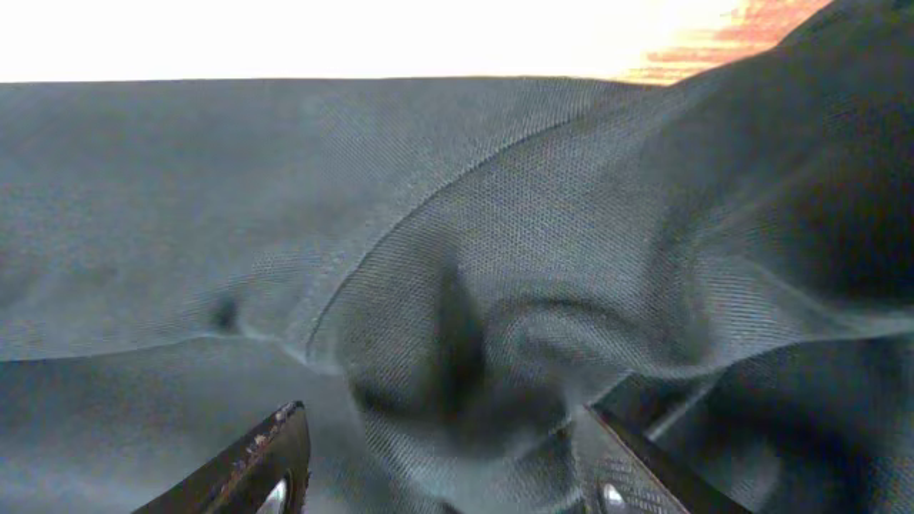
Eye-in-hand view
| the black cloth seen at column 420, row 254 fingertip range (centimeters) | 4.5 |
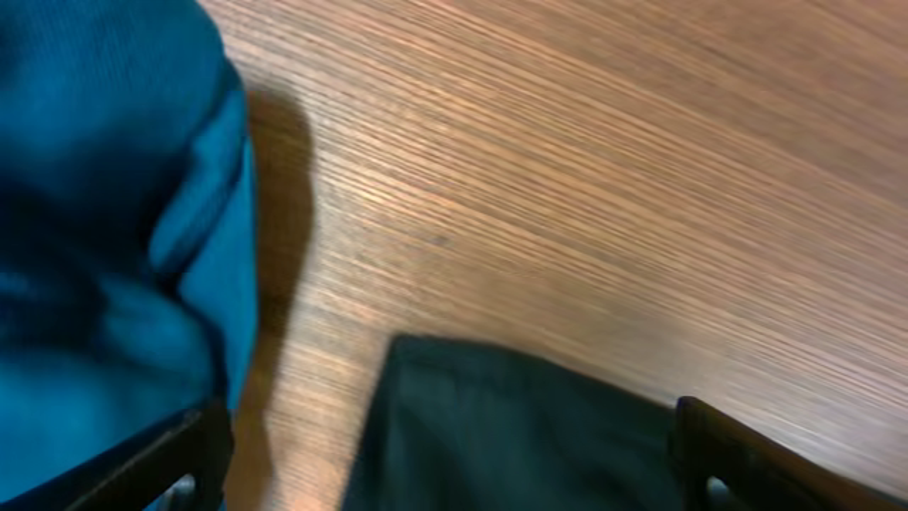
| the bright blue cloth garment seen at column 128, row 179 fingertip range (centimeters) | 10.4 |
